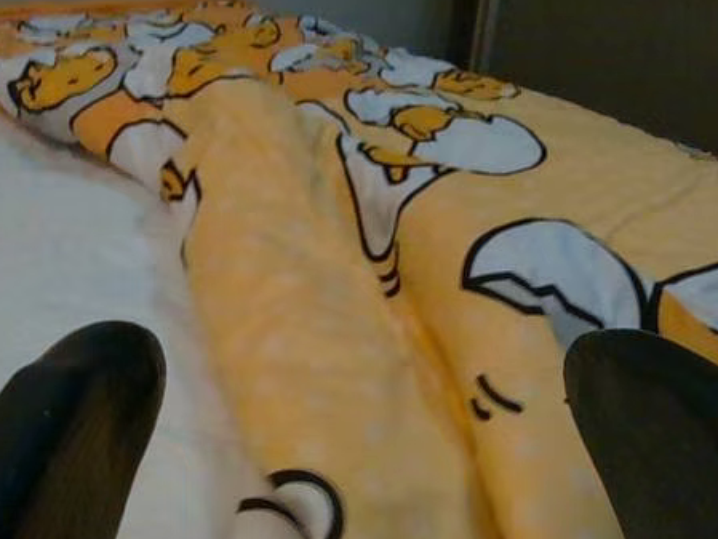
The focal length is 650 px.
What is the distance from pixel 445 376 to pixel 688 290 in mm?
217

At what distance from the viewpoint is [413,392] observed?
323 mm

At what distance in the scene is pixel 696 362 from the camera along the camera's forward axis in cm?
8.4

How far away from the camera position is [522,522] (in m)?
0.270

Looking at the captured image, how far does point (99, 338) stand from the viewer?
90 millimetres

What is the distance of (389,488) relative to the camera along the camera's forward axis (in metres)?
0.267

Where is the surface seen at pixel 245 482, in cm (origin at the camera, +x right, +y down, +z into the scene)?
(-5.7, 10.6, 32.0)

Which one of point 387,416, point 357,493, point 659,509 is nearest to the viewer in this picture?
point 659,509

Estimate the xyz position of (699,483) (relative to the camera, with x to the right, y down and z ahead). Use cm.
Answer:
(3.7, 2.3, 7.3)

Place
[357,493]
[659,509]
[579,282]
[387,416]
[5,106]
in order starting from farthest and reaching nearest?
1. [5,106]
2. [579,282]
3. [387,416]
4. [357,493]
5. [659,509]

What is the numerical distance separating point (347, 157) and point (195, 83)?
15.7 cm

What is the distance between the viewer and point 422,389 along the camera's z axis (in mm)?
328

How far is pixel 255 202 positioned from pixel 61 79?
0.369 meters

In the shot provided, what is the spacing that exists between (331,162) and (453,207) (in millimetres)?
129

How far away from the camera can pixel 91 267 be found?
477 mm

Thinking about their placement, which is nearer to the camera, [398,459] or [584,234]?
[398,459]

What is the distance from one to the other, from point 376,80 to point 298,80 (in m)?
0.100

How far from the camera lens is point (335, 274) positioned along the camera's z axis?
1.264 feet

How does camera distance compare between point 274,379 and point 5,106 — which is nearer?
point 274,379

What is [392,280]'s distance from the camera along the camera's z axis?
408mm

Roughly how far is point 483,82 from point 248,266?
1.849 feet

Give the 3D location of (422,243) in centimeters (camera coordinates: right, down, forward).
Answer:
(3.8, -1.5, 39.7)

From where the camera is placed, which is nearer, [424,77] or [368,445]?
[368,445]
